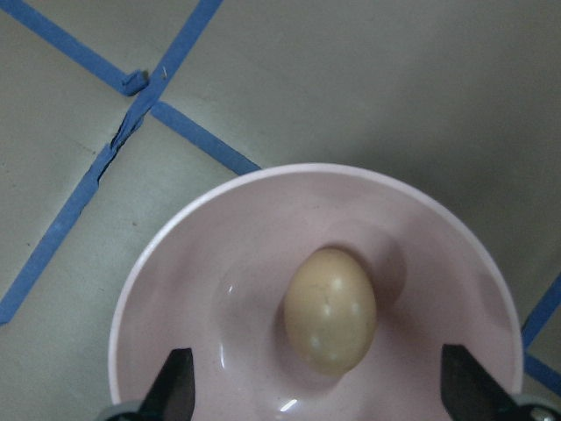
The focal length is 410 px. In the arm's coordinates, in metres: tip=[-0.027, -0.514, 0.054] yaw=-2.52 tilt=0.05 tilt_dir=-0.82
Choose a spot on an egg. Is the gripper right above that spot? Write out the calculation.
Egg: at (330, 309)
Going straight down, the gripper lands at: (311, 340)
Gap right in the image ≈ 0.008 m
Gap up in the image ≈ 0.015 m
Image right, in the arm's axes = (cos(yaw), sin(yaw)) = (cos(-2.52), sin(-2.52)) = (-0.813, -0.582)
Image up, in the arm's axes = (-sin(yaw), cos(yaw)) = (0.582, -0.813)
Move = gap right · image right + gap up · image up = 0.008 · (-0.813, -0.582) + 0.015 · (0.582, -0.813) = (0.002, -0.017) m
Goal = tip + move = (-0.027, -0.514) + (0.002, -0.017) = (-0.025, -0.531) m
Length of the move = √(0.002² + (-0.017)²) = 0.017 m
Lined up (within 0.02 m)? 0.017 < 0.02, so yes
